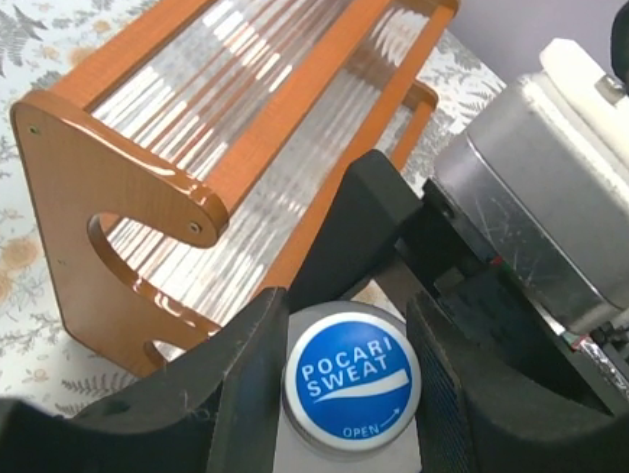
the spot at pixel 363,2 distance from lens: 0.373 m
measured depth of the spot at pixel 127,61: 0.294 m
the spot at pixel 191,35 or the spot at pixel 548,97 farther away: the spot at pixel 191,35
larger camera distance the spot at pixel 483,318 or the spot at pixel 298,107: the spot at pixel 298,107
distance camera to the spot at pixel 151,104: 0.291 m
